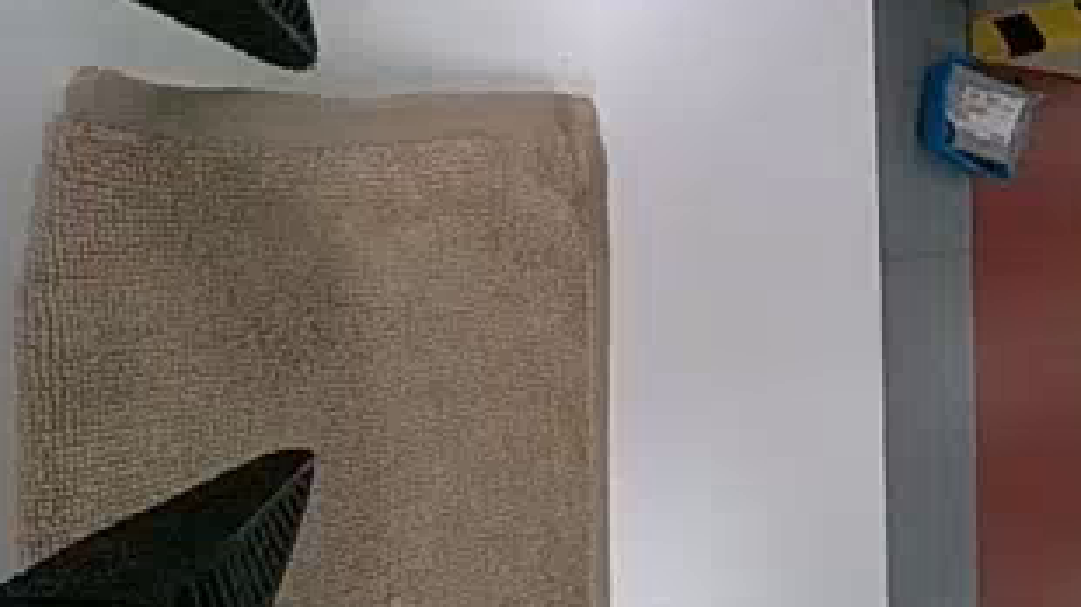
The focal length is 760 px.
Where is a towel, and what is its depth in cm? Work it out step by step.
Position in the image: (319, 270)
Edges: (19, 375), (605, 375)
Size in the image = 605 - 19 = 586 px
Actual size ≈ 16.9 cm
Depth = focal length × actual size / size in the image = 760 × 16.9 / 586 = 21.9 cm
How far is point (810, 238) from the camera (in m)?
0.348
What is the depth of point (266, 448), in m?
0.218
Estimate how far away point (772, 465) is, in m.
0.337
